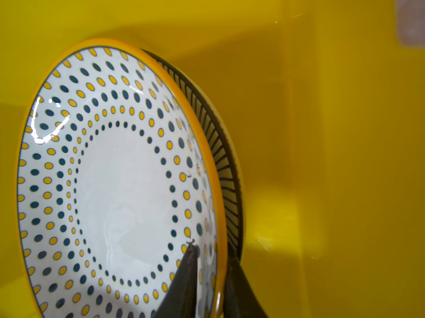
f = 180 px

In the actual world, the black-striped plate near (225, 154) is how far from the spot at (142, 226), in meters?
I'd say 0.099 meters.
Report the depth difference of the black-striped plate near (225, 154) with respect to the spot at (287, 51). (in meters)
Something like -0.027 meters.
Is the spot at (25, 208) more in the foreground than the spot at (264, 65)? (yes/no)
No
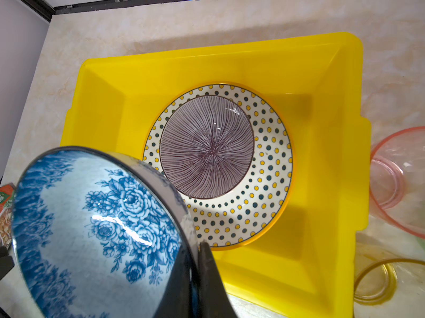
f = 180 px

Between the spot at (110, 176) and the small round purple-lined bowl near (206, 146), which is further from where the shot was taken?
The small round purple-lined bowl near (206, 146) is farther.
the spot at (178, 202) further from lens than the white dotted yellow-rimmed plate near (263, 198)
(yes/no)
No
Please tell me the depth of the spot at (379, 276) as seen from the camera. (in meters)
0.232 meters from the camera.
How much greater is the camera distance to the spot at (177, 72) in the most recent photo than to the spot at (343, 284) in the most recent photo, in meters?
My estimate is 0.091 meters.
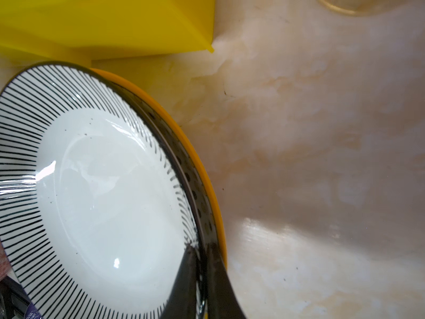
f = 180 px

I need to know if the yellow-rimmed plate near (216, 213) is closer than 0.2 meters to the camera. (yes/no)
Yes
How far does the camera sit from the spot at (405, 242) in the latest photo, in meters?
0.100 meters or so.
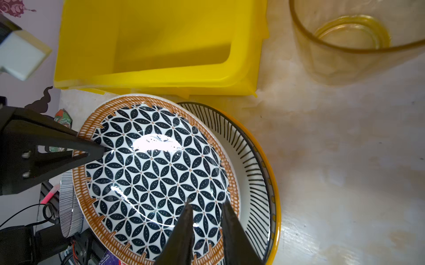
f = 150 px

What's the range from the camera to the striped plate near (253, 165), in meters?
I'd estimate 0.141 meters.
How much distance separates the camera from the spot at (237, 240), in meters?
Approximately 0.064 meters.
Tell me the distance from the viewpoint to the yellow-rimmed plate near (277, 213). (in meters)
I'd estimate 0.133 meters.
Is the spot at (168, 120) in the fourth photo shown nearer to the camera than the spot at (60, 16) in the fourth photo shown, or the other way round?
I'd say the spot at (168, 120) in the fourth photo shown.
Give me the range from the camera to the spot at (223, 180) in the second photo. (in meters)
Its depth is about 0.205 meters.
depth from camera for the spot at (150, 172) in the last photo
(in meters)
0.199 meters, roughly.
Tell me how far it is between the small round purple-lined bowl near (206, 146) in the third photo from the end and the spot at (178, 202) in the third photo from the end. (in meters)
Best guess: 0.150 meters.
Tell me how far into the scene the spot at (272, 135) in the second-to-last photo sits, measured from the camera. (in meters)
About 0.109 meters.
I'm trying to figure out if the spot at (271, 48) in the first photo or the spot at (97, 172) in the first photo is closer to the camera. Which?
Looks like the spot at (271, 48) in the first photo.
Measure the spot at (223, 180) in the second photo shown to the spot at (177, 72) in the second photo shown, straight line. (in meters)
Close to 0.159 meters.
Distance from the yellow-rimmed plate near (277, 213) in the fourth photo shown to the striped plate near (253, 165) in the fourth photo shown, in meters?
I get 0.044 meters.
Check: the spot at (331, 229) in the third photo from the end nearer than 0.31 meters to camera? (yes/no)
Yes
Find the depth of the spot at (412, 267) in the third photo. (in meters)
0.101 meters from the camera.
